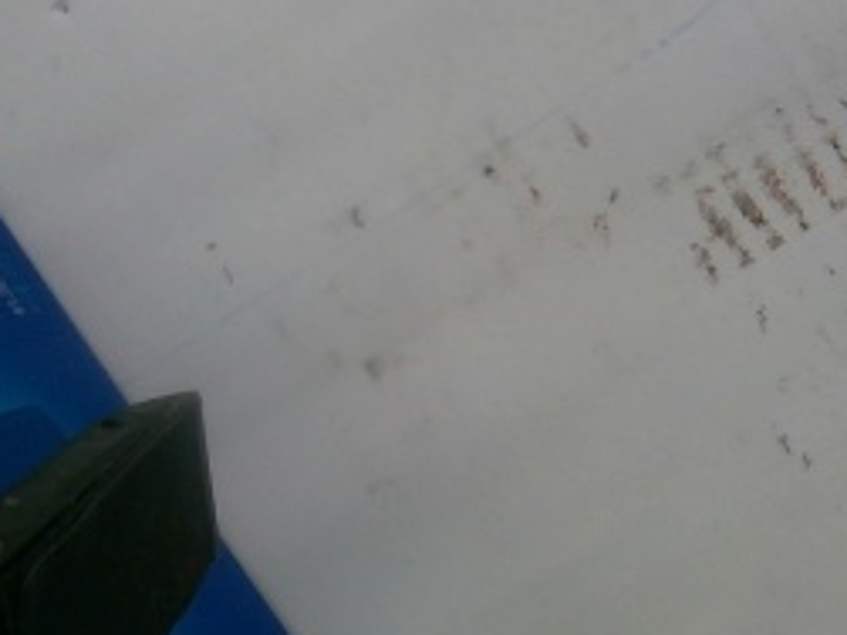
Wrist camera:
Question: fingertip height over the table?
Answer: 0.139 m

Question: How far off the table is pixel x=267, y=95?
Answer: 0.000 m

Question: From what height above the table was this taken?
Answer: 0.251 m

